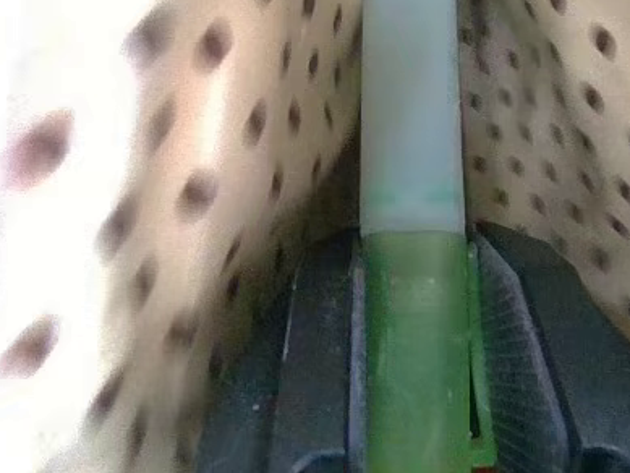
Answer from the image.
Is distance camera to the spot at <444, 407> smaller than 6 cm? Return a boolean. false
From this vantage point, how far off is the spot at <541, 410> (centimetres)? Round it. Roughly 6 cm from the viewpoint.
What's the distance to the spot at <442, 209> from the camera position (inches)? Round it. 3 in.
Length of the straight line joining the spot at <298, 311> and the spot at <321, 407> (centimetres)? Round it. Around 1 cm, point to point.
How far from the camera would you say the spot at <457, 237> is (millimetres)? Its depth is about 89 mm.
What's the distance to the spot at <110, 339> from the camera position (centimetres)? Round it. Around 6 cm.
